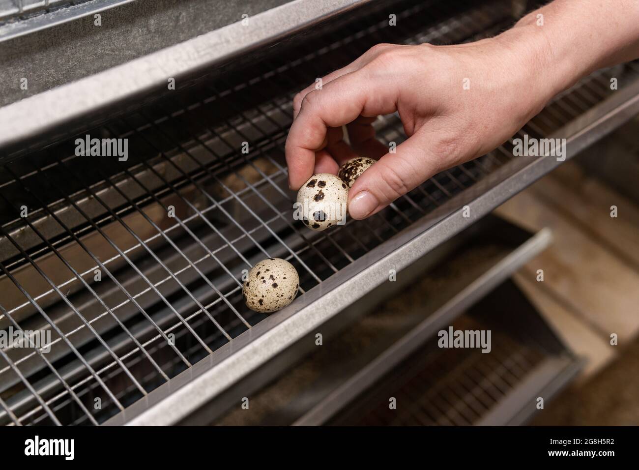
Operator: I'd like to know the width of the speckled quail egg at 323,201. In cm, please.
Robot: 2.5
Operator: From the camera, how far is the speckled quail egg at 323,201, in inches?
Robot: 16.4
